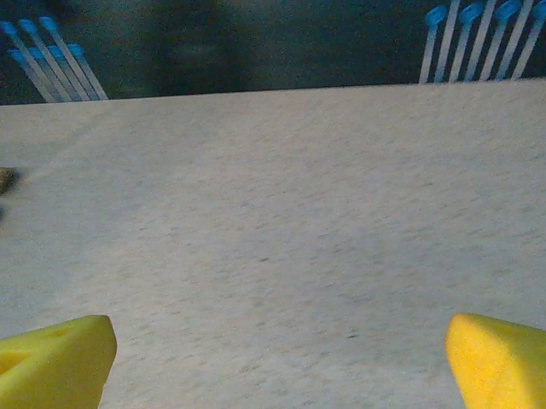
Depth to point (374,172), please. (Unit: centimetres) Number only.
36.1
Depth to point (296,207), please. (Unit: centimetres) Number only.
34.8
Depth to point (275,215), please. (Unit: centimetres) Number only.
34.6
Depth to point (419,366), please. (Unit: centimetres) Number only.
23.7
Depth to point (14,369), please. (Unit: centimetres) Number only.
6.3
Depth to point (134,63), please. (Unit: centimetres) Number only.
50.6
